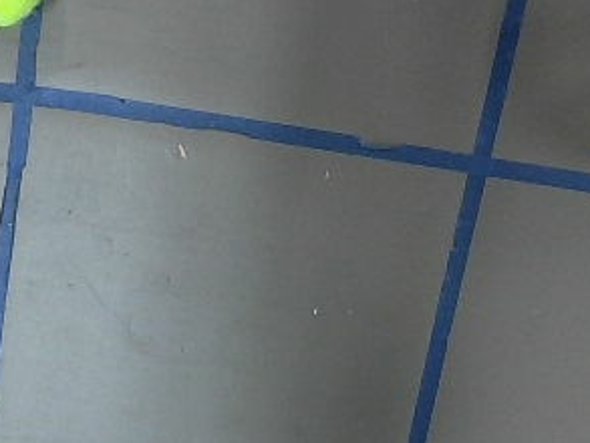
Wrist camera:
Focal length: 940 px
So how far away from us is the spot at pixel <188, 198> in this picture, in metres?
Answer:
0.497
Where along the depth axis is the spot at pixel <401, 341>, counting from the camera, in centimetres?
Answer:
52.2
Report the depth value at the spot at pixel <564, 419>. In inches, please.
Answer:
21.3
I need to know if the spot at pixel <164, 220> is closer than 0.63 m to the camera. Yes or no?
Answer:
Yes.
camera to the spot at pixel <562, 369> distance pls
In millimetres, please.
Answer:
535
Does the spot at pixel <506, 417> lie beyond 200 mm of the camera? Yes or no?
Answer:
Yes.
